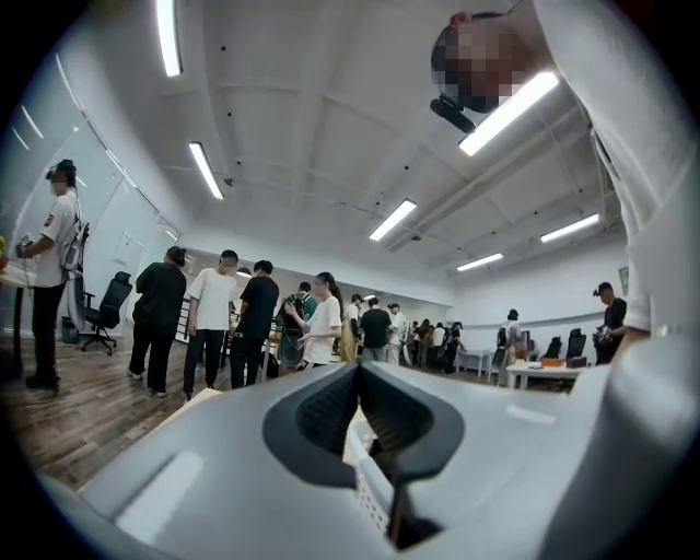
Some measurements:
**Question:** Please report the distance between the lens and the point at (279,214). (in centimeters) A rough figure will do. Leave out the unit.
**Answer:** 366

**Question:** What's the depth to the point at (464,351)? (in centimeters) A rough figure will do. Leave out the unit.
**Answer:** 379

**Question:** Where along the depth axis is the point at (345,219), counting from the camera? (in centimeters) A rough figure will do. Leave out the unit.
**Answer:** 391

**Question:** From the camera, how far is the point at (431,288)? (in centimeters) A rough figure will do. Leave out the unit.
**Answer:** 470

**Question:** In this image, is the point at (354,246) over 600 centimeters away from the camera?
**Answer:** No.

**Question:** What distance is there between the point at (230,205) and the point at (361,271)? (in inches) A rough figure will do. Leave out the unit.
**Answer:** 145

